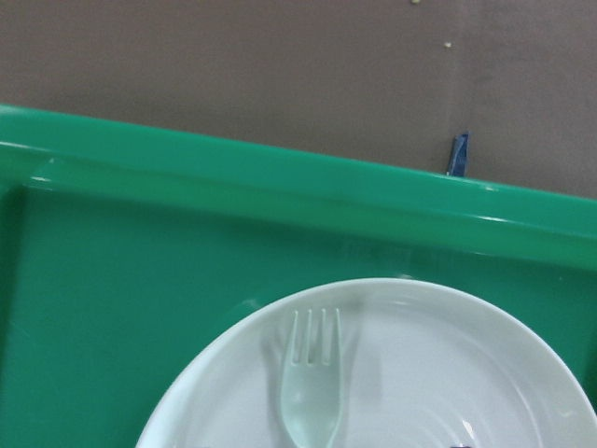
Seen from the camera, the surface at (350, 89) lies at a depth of 18 centimeters.
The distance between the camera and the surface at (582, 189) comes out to 19 centimeters.
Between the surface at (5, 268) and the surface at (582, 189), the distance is 24 centimeters.
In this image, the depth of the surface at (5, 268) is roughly 16 centimeters.
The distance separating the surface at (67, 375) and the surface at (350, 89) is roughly 16 centimeters.
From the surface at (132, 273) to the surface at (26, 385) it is 6 centimeters.
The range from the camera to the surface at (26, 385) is 17 centimeters.
